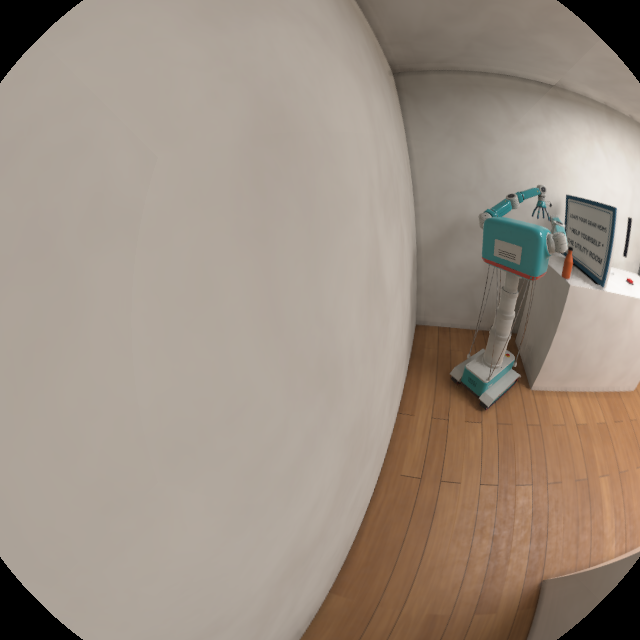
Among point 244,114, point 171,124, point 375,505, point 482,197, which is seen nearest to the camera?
point 171,124

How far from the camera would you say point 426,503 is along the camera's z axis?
3.250 ft

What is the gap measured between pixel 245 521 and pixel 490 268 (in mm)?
2485

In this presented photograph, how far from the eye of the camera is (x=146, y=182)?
0.296 feet

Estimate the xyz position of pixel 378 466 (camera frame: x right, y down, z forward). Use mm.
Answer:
(315, 789, 1101)

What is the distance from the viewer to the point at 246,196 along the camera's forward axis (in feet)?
0.53

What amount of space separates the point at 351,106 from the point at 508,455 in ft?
6.24

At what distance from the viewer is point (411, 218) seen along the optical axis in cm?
156.3

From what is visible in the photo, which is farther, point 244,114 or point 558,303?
point 558,303

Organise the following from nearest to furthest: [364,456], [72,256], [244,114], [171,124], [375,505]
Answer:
[72,256] → [171,124] → [244,114] → [364,456] → [375,505]

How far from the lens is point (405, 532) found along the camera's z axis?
87.3cm

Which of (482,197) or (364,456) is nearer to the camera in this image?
(364,456)

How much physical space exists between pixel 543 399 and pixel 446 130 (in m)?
2.37

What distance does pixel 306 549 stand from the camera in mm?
326

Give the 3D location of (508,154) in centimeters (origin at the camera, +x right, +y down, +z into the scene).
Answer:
(159.6, -140.1, 123.3)

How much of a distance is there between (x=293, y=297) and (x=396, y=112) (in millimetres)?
1662

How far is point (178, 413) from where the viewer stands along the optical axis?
0.12m

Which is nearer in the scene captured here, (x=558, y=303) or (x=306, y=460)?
(x=306, y=460)

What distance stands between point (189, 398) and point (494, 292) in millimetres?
2585

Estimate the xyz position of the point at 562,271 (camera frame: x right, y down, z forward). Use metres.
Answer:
(1.640, -0.328, 1.004)

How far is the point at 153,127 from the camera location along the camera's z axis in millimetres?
81

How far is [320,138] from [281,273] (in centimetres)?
20.6

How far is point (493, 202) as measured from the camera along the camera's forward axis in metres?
1.54
